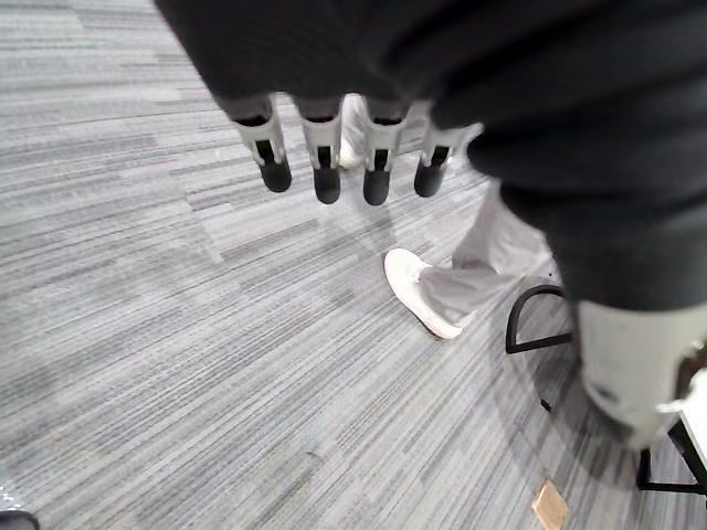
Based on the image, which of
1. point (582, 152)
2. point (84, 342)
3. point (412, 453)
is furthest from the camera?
point (412, 453)

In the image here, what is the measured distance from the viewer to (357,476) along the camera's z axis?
1.873 ft

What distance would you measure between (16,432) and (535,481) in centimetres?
95.6

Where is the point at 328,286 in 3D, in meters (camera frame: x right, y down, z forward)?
(-0.070, 0.023, 0.682)

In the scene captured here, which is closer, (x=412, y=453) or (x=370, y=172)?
(x=370, y=172)

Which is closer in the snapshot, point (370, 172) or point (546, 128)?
point (546, 128)

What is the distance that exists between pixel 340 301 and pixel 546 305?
0.793 metres

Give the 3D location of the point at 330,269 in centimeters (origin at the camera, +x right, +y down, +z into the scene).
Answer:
(-6.7, -1.2, 70.1)

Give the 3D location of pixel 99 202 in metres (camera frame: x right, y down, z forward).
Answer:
(-0.403, -0.112, 0.512)

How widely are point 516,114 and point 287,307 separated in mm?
589

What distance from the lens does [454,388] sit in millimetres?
762

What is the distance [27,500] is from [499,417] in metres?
0.836

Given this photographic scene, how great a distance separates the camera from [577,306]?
9.8 centimetres

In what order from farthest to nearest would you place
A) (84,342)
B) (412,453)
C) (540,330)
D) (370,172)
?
(540,330)
(412,453)
(84,342)
(370,172)

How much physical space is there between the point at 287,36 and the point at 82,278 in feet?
1.812

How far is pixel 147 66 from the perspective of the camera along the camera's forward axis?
0.643m

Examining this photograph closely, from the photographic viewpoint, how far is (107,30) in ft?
2.054

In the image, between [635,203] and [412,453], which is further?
[412,453]

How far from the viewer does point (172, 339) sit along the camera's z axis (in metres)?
0.502

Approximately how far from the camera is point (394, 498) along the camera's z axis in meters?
0.592

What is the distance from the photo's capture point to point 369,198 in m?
0.186

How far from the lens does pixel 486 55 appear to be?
0.059 metres

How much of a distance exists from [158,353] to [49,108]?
1.402 feet
